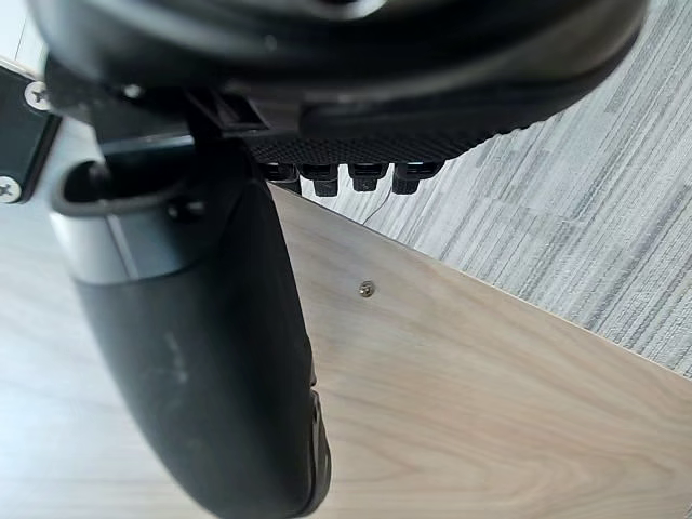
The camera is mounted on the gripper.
From the look of it, the spot at pixel 490,449 is 22.2 centimetres from the camera.
The spot at pixel 581,374 lies at roughly 22.2 centimetres from the camera.
The spot at pixel 553,151 sits 85.1 centimetres from the camera.
The camera sees the spot at pixel 599,214 at a depth of 74.7 centimetres.
Measured from the camera, the farther of the spot at pixel 40,325 and the spot at pixel 160,154 is the spot at pixel 40,325.
